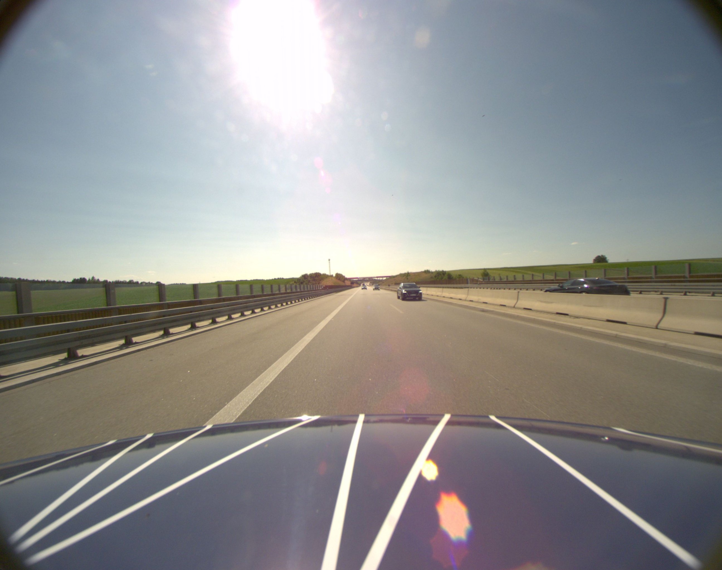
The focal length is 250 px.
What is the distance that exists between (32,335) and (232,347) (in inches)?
144

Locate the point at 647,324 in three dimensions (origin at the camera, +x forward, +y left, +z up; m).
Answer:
(6.74, -7.57, -0.97)

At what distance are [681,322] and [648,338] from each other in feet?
2.41

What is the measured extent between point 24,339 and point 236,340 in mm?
4162

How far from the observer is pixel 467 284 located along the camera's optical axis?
55.0 meters

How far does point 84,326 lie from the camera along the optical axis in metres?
7.00

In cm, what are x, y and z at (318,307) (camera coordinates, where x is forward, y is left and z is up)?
(1954, 336, -150)

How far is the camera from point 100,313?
7.31 metres

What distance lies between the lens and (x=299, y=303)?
77.9 feet

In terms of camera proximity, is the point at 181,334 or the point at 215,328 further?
the point at 215,328

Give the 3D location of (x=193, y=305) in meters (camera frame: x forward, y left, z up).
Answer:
(11.45, 7.62, -0.79)

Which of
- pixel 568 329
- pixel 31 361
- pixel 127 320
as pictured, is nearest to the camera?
pixel 31 361

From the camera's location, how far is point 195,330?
972 centimetres

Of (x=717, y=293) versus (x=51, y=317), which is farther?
(x=717, y=293)

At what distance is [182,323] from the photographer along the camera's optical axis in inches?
347

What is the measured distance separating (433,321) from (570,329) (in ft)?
15.5

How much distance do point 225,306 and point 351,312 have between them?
663 cm

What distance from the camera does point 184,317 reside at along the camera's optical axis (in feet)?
35.6

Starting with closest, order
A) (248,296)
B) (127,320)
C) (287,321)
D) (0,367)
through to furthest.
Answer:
(0,367) → (127,320) → (287,321) → (248,296)

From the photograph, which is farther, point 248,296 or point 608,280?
point 608,280

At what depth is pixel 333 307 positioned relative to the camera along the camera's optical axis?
1910 cm

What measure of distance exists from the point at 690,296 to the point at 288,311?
63.2 feet

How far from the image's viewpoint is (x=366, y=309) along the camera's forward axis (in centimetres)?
1704
